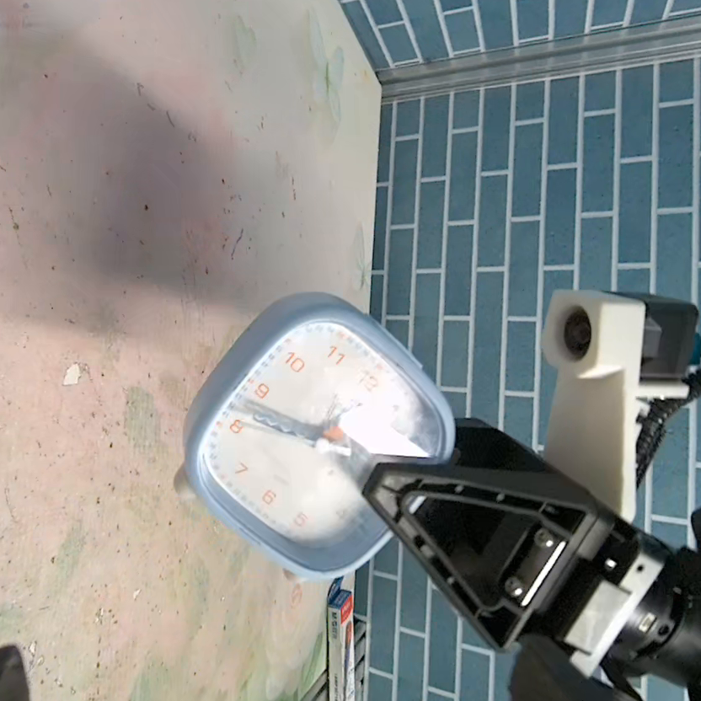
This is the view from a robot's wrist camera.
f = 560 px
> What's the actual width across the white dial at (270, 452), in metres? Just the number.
0.077
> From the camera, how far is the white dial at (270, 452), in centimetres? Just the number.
22.1
